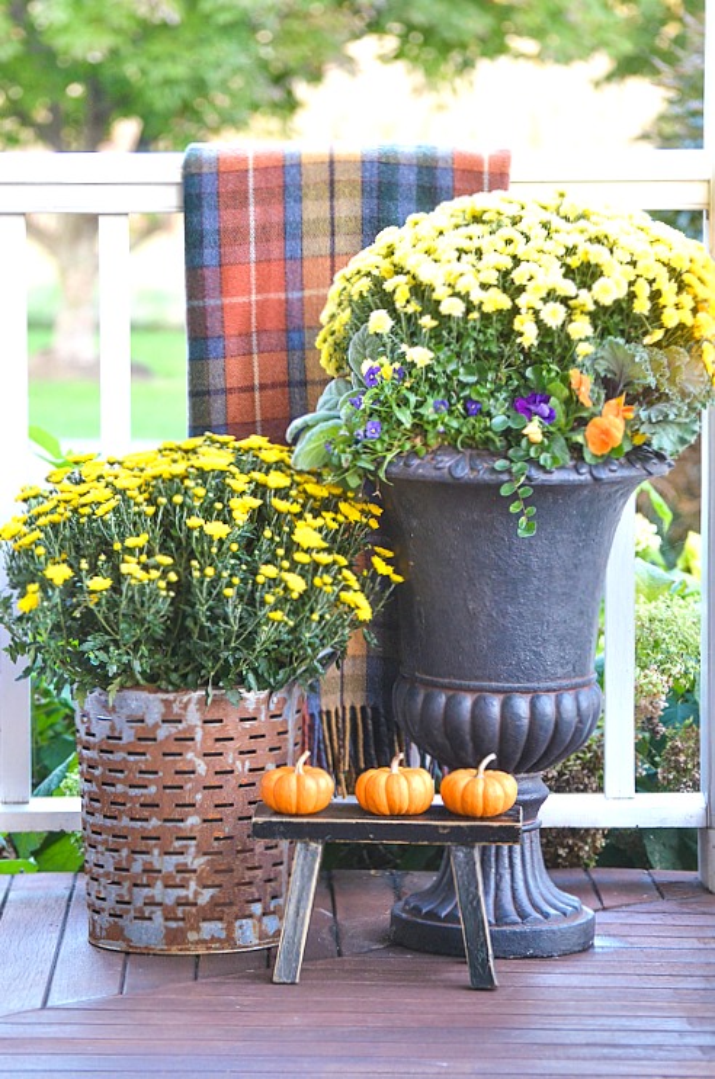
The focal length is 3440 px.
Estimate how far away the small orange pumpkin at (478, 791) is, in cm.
398.5
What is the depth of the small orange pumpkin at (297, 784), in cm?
400.4
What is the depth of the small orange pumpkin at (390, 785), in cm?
400.4
